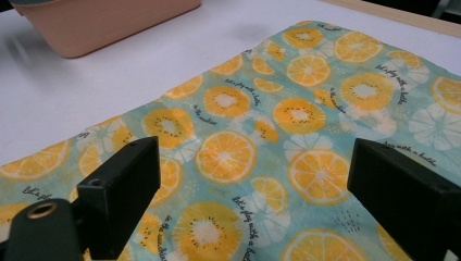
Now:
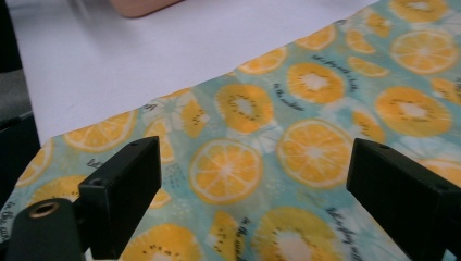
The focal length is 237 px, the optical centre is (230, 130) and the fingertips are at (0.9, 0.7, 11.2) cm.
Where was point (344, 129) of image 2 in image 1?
[247, 135]
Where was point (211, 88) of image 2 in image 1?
[139, 114]
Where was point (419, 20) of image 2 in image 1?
[304, 46]
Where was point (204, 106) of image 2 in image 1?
[133, 129]
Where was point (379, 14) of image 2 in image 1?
[277, 44]
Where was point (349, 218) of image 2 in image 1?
[250, 202]
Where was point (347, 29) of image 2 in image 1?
[252, 57]
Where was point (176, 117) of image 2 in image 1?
[108, 141]
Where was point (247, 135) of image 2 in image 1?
[171, 149]
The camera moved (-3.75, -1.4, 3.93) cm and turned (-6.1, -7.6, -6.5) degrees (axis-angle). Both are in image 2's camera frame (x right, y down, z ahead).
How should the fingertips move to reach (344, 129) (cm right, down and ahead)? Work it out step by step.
Same point in image 1: (247, 135)
Lens distortion: small
With the camera's turn undone = (247, 135) rotated by (6.1, 7.6, 6.5) degrees = (280, 113)
Shift in x = 280 - 344 = -64 px
Pixels from centre = 280 - 230 = 50 px
Depth = (focal length × move right - pixels from centre × move ahead) / shift = (237 × (-3.75) - 50 × 3.93) / (-64) = (-888.75 - 196.5) / (-64) = -1085.25 / (-64) = 17.0 cm
Right of the camera = (x - centre x) × depth / focal length = (344 - 230) × 17.0 / 237 = 8.2 cm
Down from the camera = (y - centre y) × depth / focal length = (129 - 130) × 17.0 / 237 = -0.1 cm
Offset = (right, down, depth) - fingertips = (8.2, -0.1, 17.0) - (0.9, 0.7, 11.2) = (7.3, -0.8, 5.8) cm
Between the fingers? no
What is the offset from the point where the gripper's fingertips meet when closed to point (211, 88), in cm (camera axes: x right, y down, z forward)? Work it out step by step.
Same point in image 1: (139, 114)
Lens distortion: small
With the camera's turn undone = (139, 114) rotated by (6.1, 7.6, 6.5) degrees = (176, 81)
Shift in x = 176 - 211 = -35 px
Pixels from centre = 176 - 230 = -54 px
Depth = (focal length × move right - pixels from centre × move ahead) / shift = (237 × (-3.75) - (-54) × 3.93) / (-35) = (-888.75 - (-212.22)) / (-35) = -676.53 / (-35) = 19.3 cm
Right of the camera = (x - centre x) × depth / focal length = (211 - 230) × 19.3 / 237 = -1.5 cm
Down from the camera = (y - centre y) × depth / focal length = (88 - 130) × 19.3 / 237 = -3.4 cm
Offset = (right, down, depth) - fingertips = (-1.5, -3.4, 19.3) - (0.9, 0.7, 11.2) = (-2.4, -4.1, 8.1) cm
Between the fingers? no
